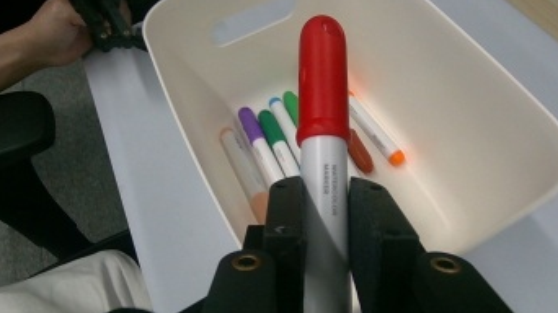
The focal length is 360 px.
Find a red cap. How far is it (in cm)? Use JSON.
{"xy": [322, 95], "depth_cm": 10.5}
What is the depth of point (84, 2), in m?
0.36
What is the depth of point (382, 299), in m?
0.07
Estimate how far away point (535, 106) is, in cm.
19.3
